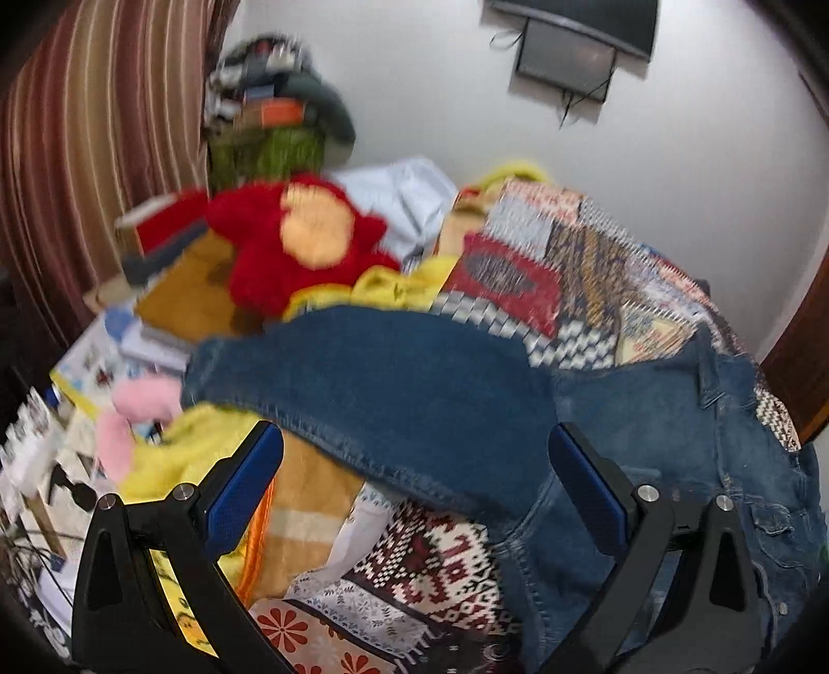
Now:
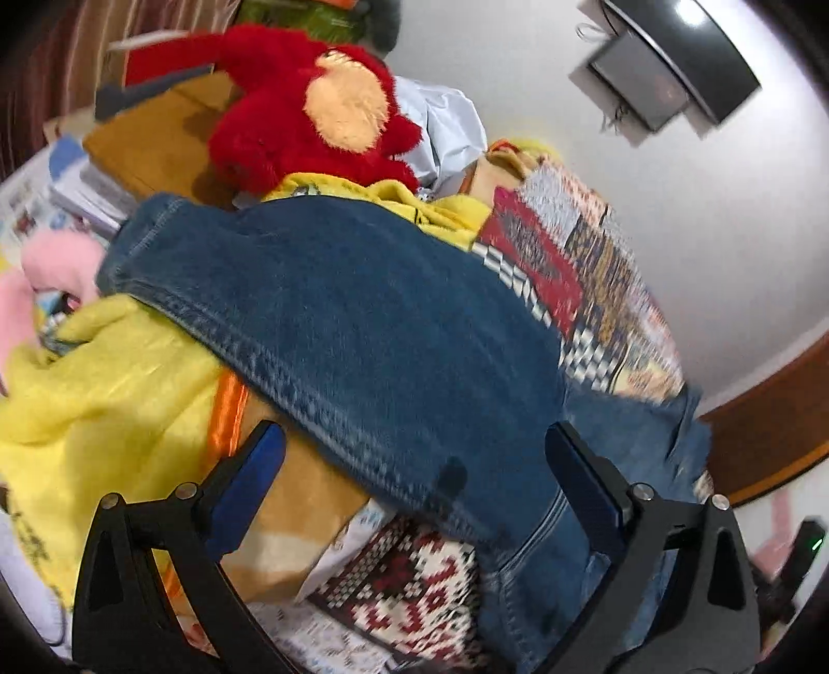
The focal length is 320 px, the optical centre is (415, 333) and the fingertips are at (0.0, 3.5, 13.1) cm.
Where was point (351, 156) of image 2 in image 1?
[331, 269]
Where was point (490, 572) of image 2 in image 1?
[498, 542]
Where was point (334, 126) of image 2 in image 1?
[310, 252]
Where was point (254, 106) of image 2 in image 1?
[249, 259]
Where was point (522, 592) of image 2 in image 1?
[535, 559]
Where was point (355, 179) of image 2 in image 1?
[340, 282]
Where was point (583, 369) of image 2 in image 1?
[580, 357]
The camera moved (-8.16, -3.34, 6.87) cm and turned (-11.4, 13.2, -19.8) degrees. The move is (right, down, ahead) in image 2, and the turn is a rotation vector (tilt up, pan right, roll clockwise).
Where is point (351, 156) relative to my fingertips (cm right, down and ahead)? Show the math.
In image 1: (331, 269)
Lens distortion: too large to triangulate
Depth by eye: about 26.8 cm
Right of the camera: about -6.2 cm
Down from the camera: about -16.9 cm
Offset = (right, down, depth) - fingertips = (-6.2, -16.9, 26.8) - (0.0, 3.5, 13.1) = (-6.2, -20.4, 13.7) cm
If I closed now, would that point be between the fingertips? no
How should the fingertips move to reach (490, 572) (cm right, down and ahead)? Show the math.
In image 1: (498, 542)
Lens distortion: too large to triangulate
Depth by eye: about 15.9 cm
Right of the camera: about 4.8 cm
Down from the camera: about 15.4 cm
Offset = (right, down, depth) - fingertips = (4.8, 15.4, 15.9) - (0.0, 3.5, 13.1) = (4.8, 11.9, 2.8) cm
If I closed now, would that point be between the fingertips? no
